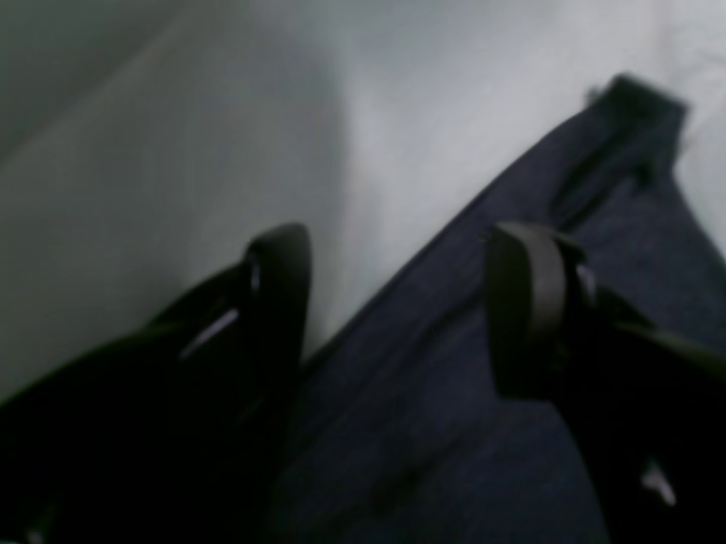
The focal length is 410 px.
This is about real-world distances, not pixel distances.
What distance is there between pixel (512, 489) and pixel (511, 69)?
230 mm
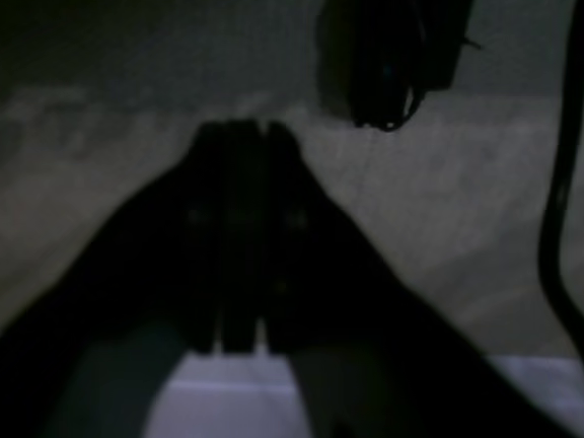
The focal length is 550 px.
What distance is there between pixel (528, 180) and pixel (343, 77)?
338 mm
